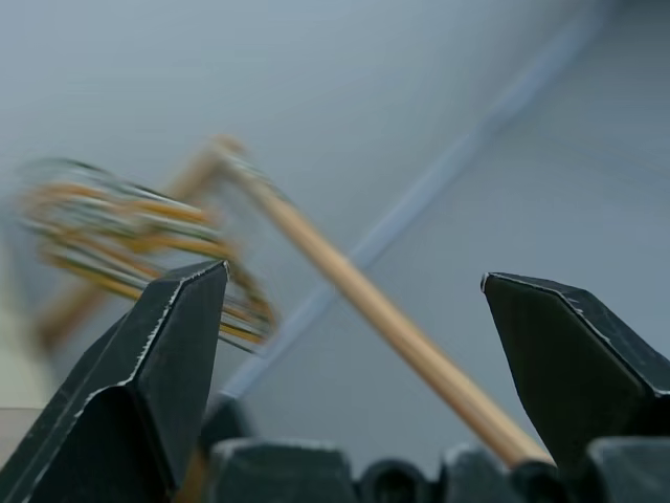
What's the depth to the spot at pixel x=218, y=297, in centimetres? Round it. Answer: Approximately 10 centimetres.
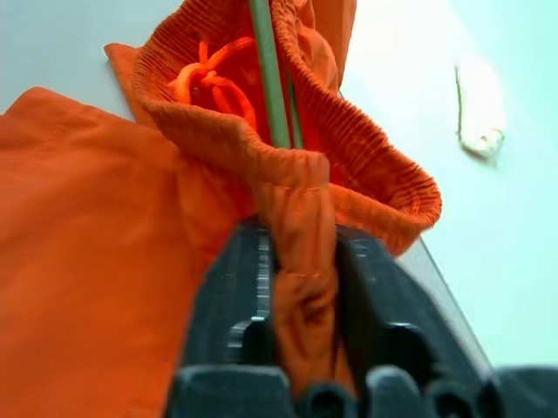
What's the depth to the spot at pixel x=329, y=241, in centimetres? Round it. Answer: Approximately 7 centimetres.
